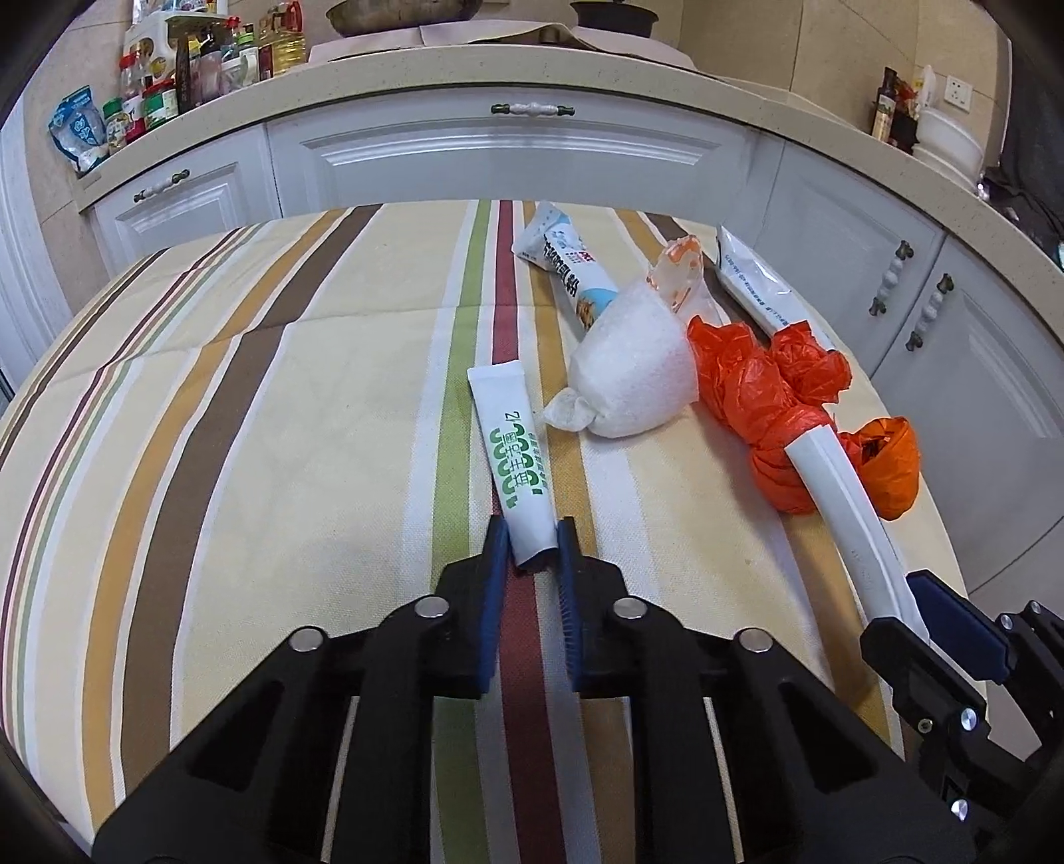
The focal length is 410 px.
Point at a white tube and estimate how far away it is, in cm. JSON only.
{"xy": [500, 394], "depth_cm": 15.9}
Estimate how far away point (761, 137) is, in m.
0.501
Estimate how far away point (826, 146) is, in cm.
36.9
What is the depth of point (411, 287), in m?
0.224
